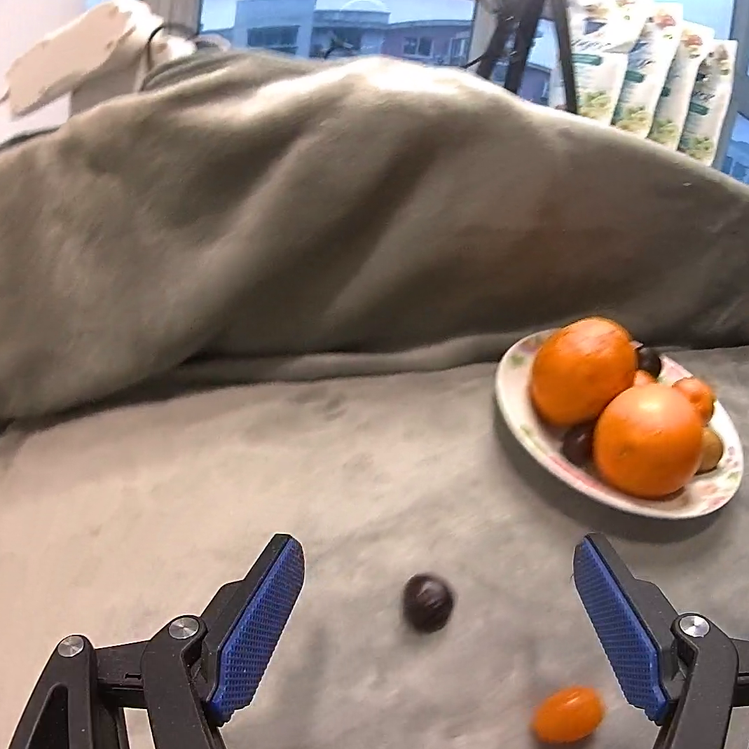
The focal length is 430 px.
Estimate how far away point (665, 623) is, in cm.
7.6
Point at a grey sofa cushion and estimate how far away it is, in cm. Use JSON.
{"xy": [167, 520], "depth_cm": 18.8}
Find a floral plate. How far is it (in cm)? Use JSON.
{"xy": [721, 499], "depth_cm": 21.0}
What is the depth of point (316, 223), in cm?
21.6
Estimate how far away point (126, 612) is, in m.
0.15
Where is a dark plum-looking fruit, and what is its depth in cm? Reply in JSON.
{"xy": [428, 602], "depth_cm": 16.6}
